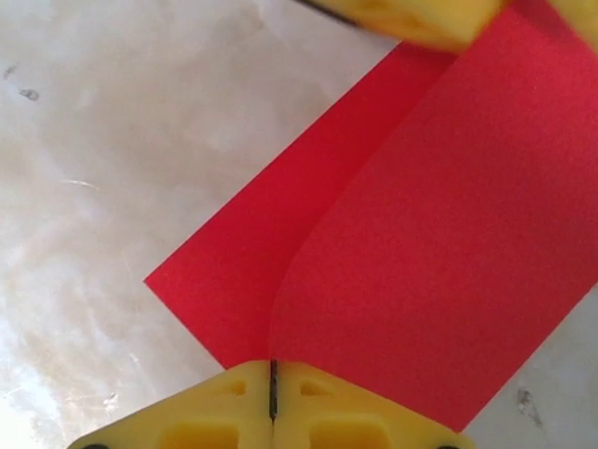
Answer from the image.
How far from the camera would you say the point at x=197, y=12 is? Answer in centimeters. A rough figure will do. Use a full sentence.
The range from the camera to the point at x=197, y=12 is 16 cm.
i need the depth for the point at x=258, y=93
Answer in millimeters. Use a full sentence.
The distance between the lens and the point at x=258, y=93 is 163 mm.
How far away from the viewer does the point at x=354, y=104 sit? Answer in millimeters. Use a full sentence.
In camera coordinates, the point at x=354, y=104 has a depth of 160 mm.
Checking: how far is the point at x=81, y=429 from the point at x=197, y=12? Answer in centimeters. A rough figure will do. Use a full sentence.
A string stretched from the point at x=81, y=429 to the point at x=197, y=12 would measure 13 cm.
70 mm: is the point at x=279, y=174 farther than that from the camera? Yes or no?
Yes
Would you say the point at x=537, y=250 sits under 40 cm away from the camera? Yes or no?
Yes
